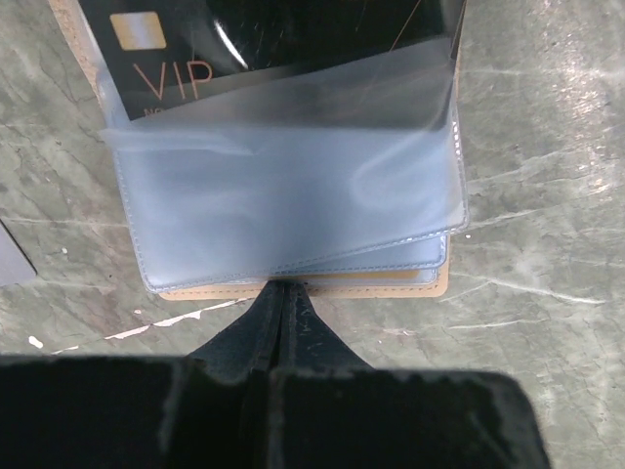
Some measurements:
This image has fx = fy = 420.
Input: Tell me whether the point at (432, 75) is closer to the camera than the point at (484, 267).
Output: Yes.
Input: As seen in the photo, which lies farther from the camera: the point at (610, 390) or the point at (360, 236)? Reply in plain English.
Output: That's the point at (610, 390).
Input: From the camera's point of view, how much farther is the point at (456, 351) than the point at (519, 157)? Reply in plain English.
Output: Approximately 3.8 cm.
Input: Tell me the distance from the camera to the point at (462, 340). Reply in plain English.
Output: It's roughly 15.5 cm from the lens.
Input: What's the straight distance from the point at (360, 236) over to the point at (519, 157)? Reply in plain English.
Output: approx 5.0 cm
